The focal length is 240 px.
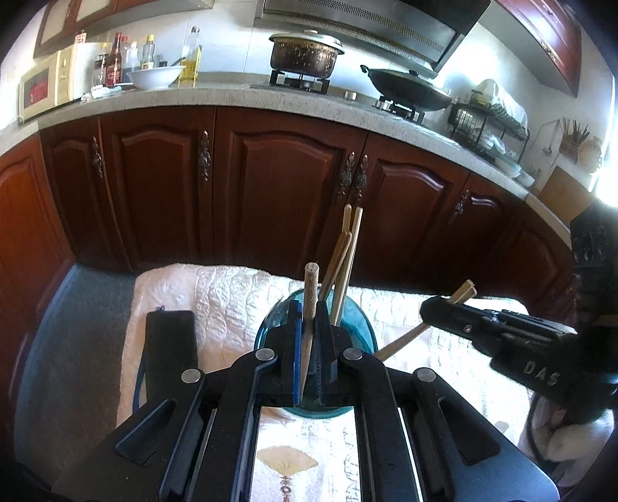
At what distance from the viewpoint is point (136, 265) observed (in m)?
0.810

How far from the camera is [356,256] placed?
0.837 meters

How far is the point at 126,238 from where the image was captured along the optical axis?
72.0cm

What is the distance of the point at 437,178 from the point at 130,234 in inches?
42.91

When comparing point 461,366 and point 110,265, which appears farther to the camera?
point 110,265

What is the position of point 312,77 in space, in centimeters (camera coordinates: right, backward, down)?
(2.3, -65.9, -60.5)

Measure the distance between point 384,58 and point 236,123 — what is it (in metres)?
0.831

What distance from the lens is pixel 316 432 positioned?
240mm

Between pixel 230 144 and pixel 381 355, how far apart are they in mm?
588

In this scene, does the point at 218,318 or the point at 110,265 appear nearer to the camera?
the point at 218,318

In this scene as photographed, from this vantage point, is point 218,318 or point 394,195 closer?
point 218,318

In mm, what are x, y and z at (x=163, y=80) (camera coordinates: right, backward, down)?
(-412, -457, -500)

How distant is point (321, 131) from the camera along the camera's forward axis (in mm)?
555

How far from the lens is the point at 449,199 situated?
699mm

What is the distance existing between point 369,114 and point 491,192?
57.3cm

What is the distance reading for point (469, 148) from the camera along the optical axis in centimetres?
89.3

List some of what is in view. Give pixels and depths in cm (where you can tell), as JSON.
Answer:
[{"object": "teal glass cup", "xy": [359, 331]}, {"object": "pale stick", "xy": [463, 291], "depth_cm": 15.9}]

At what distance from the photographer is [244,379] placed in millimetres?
68
